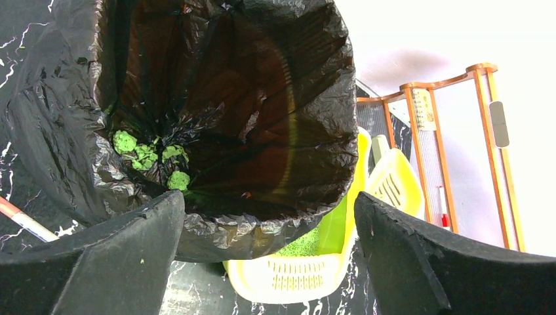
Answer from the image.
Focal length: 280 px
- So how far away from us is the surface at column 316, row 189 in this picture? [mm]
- 299 millimetres
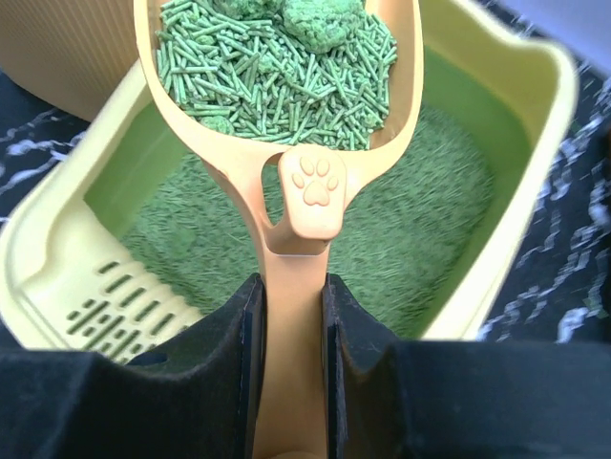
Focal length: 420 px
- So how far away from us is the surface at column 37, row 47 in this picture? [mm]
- 296 millimetres
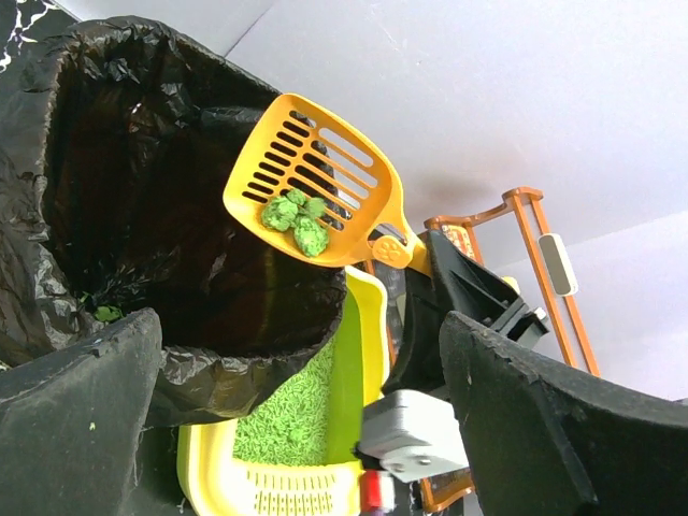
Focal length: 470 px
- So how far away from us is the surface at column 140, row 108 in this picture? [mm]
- 394 millimetres
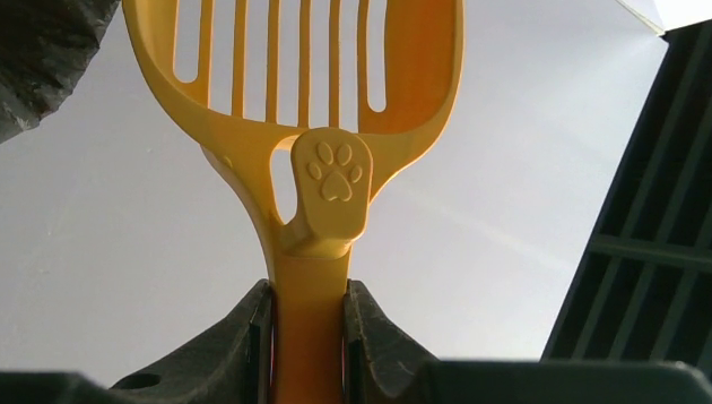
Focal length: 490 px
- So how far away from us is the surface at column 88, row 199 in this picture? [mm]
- 497 millimetres
